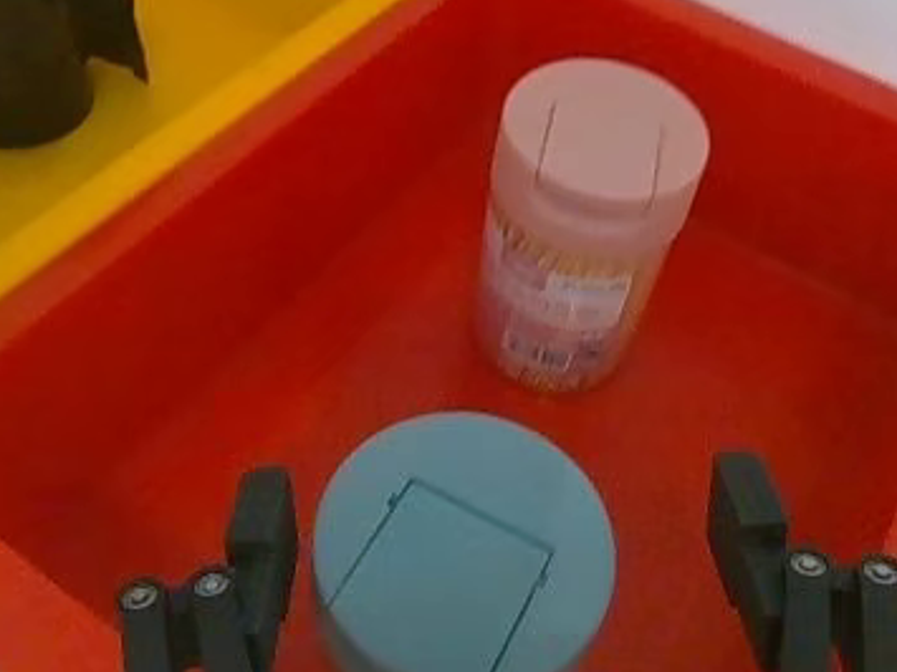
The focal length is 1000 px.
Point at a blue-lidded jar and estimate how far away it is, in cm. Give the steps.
Location: (461, 587)
Endpoints: (314, 568), (616, 540)
Size in pixels = sqrt((616 - 314)^2 + (568 - 540)^2) = 303 px
Actual size: about 4.9 cm
Distance from the camera = focal length * actual size / size in pixels = 1000 * 4.9 / 303 = 16.2 cm
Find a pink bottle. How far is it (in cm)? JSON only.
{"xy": [587, 221], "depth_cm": 22.4}
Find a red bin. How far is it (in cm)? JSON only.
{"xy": [157, 322], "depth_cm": 23.5}
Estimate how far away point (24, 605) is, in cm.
16.1
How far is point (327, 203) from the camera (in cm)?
28.1
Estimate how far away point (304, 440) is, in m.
0.27
